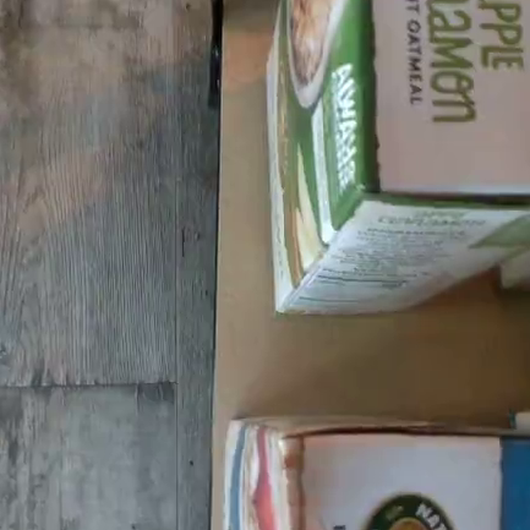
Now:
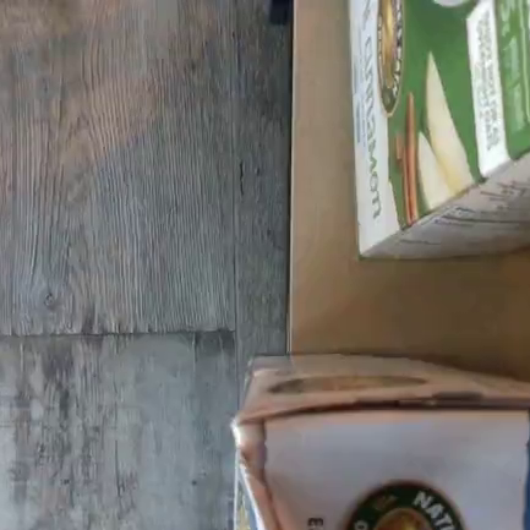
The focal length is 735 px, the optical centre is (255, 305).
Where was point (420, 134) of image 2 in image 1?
[296, 209]
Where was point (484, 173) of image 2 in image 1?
[324, 240]
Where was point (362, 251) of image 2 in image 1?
[278, 307]
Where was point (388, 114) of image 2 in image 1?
[282, 191]
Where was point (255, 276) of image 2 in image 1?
[194, 332]
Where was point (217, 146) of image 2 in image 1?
[161, 215]
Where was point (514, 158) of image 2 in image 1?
[337, 229]
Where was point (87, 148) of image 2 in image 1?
[42, 216]
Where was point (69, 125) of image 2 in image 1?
[26, 196]
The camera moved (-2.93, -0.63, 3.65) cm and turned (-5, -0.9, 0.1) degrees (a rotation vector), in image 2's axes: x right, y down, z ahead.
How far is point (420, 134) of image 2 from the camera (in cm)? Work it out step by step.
Same point in image 1: (296, 209)
Lens distortion: small
With the camera's turn undone = (296, 209) rotated by (5, 0.9, -0.1) degrees = (308, 143)
Shift in x = 308 − 420 = -112 px
Pixels from centre = 308 − 255 = 53 px
Depth = (focal length × move right − pixels from centre × move ahead) / shift = (735 × (-2.93) − 53 × 3.65) / (-112) = (-2153.55 − 193.45) / (-112) = -2347 / (-112) = 21.0 cm
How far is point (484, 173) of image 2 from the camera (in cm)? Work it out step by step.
Same point in image 1: (324, 240)
Lens distortion: small
With the camera's turn undone = (324, 240) rotated by (5, 0.9, -0.1) degrees = (336, 174)
Shift in x = 336 − 484 = -148 px
Pixels from centre = 336 − 255 = 81 px
Depth = (focal length × move right − pixels from centre × move ahead) / shift = (735 × (-2.93) − 81 × 3.65) / (-148) = (-2153.55 − 295.65) / (-148) = -2449.2 / (-148) = 16.5 cm
